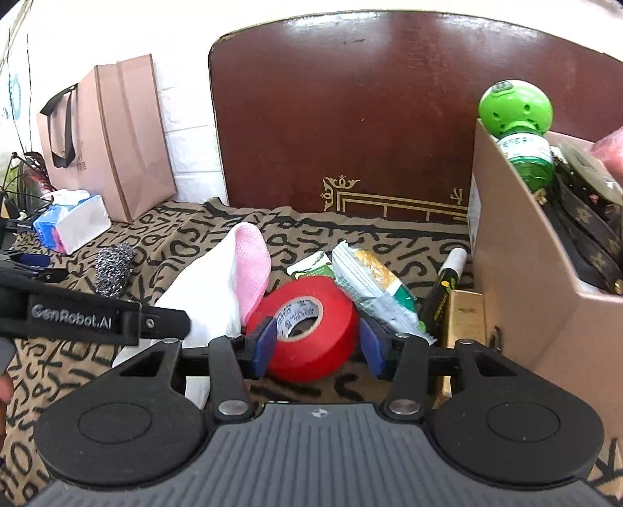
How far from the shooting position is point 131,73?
12.51 inches

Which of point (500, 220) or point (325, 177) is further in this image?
point (325, 177)

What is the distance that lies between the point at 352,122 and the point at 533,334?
0.294 meters

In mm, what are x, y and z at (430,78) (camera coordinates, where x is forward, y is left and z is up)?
(252, -117, 184)

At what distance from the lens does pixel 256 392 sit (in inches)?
6.21

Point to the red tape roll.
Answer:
[307, 328]

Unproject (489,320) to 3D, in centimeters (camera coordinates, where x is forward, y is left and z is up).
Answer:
(14.8, -10.1, -4.0)

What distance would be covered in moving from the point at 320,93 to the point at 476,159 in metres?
0.188

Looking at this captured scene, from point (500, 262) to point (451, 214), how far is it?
193mm

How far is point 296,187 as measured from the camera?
0.381 m

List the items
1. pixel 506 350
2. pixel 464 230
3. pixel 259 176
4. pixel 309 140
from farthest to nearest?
1. pixel 259 176
2. pixel 309 140
3. pixel 464 230
4. pixel 506 350

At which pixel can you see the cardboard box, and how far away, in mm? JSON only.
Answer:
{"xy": [518, 250], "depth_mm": 113}

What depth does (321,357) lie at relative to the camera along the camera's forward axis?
0.501ft

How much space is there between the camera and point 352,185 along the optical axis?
1.155 ft

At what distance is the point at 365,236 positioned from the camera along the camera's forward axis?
0.296 metres

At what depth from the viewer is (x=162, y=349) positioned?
0.249 ft

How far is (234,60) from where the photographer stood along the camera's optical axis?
0.311 m

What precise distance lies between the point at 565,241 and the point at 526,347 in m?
0.083

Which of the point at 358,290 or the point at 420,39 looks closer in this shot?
the point at 358,290
